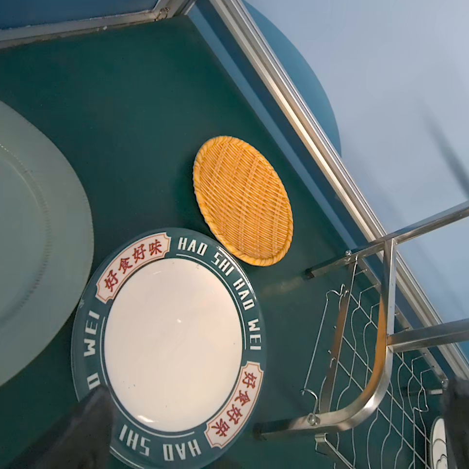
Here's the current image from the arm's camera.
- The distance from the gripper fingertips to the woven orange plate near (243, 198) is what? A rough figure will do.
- ~14in
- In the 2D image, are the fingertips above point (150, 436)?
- yes
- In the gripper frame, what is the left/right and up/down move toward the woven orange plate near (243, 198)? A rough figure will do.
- left 2in; down 4in
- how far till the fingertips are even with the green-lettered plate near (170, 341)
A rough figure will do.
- ~6in
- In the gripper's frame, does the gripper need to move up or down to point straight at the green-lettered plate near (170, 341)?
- down
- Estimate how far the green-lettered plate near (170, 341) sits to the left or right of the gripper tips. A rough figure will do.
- left 4in
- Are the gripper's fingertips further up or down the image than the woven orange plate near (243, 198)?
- down
